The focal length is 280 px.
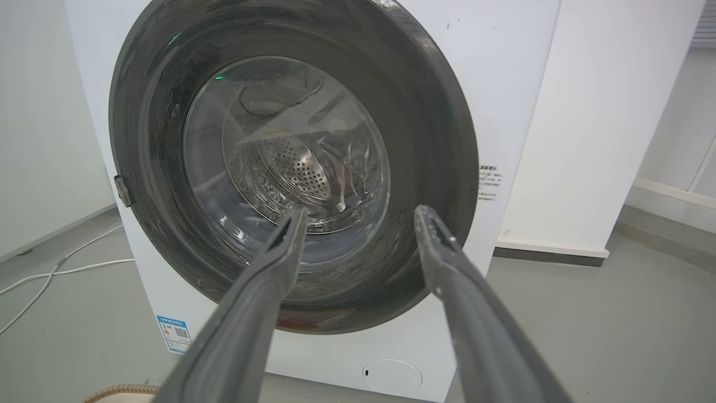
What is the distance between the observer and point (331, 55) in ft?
0.96

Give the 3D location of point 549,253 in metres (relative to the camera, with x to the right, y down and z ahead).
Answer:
(0.668, 0.188, 0.932)

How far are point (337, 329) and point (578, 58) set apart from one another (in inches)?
34.84

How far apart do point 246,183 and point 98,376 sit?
0.61 meters

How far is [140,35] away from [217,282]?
0.35 meters

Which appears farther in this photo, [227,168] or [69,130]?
[69,130]

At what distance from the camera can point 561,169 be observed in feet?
2.69

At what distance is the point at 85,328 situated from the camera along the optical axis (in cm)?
71.1

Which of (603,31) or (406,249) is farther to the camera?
(603,31)

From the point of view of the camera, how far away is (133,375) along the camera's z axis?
604mm

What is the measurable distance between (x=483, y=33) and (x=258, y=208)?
1.286 ft

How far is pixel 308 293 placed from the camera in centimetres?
41.9

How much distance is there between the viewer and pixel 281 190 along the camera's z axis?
0.45 metres

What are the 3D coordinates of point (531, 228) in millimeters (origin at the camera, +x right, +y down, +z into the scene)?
(590, 96, 908)

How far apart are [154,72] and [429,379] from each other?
652mm

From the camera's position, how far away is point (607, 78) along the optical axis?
0.71 meters

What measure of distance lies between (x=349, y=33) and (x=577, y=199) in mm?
925

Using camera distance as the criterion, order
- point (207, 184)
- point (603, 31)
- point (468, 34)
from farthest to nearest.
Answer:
point (603, 31), point (207, 184), point (468, 34)

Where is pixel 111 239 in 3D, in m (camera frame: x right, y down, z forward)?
(-0.993, 0.164, 1.100)

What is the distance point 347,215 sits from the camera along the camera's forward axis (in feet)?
1.46

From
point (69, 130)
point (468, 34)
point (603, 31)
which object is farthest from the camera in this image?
point (69, 130)

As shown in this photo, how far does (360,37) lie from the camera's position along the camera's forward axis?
27.4 centimetres

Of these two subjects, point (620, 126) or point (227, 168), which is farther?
point (620, 126)
